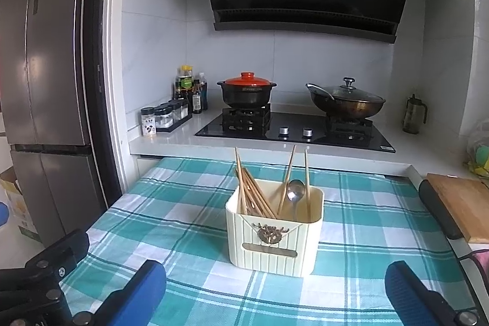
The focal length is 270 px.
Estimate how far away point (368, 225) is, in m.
0.610
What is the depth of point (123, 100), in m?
0.819
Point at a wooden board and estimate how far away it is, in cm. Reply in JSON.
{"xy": [476, 214], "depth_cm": 51.1}
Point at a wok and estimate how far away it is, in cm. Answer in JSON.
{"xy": [346, 99], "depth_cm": 92.4}
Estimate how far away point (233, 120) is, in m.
1.078
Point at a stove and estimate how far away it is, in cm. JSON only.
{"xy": [292, 132], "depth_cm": 103.7}
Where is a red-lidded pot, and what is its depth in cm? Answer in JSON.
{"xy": [247, 91], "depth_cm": 101.8}
